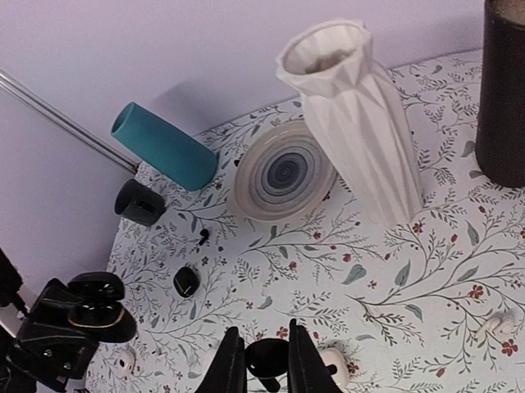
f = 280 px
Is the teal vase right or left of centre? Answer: left
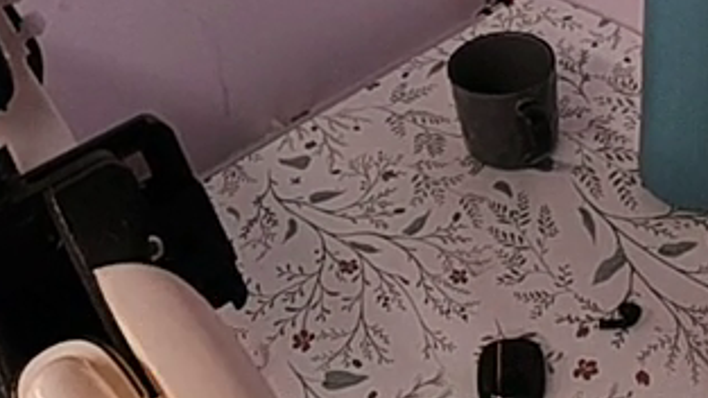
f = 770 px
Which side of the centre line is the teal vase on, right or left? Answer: right
